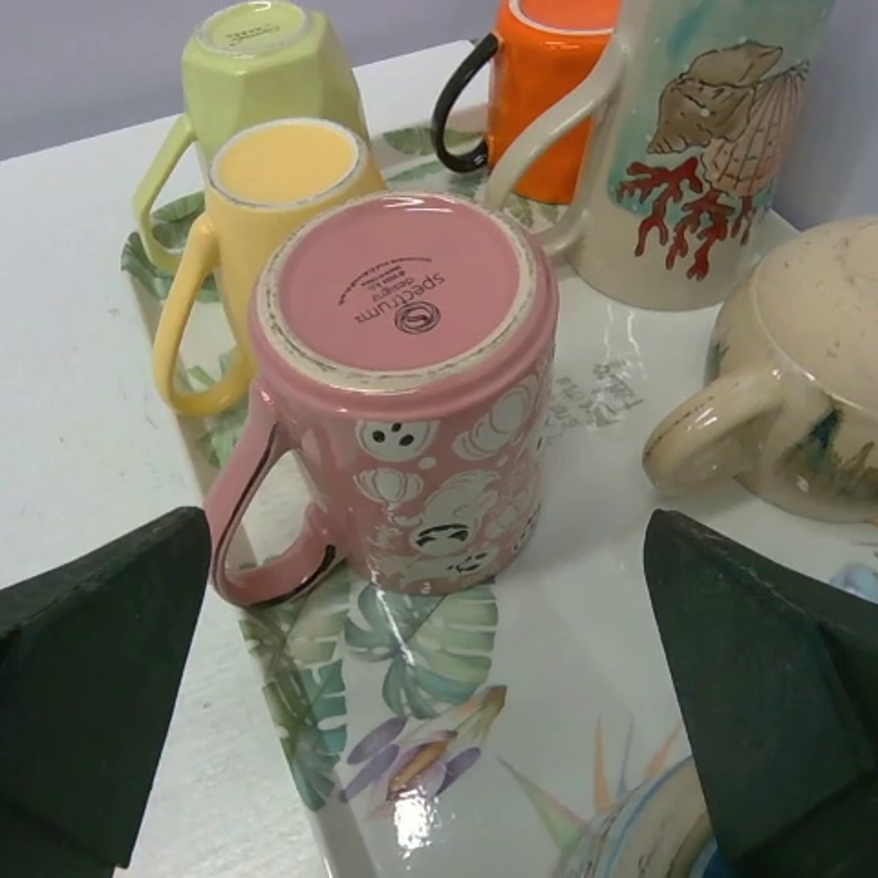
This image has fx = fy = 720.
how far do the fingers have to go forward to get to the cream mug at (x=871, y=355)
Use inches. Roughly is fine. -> About 3 inches along the axis.
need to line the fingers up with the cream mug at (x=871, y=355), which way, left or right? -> Looks like right.
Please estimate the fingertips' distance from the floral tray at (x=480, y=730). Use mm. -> The fingertips are 117 millimetres from the floral tray at (x=480, y=730).
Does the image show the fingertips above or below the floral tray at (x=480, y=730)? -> The fingertips appear above the floral tray at (x=480, y=730) in the image.
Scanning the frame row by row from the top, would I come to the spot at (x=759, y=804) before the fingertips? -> No.
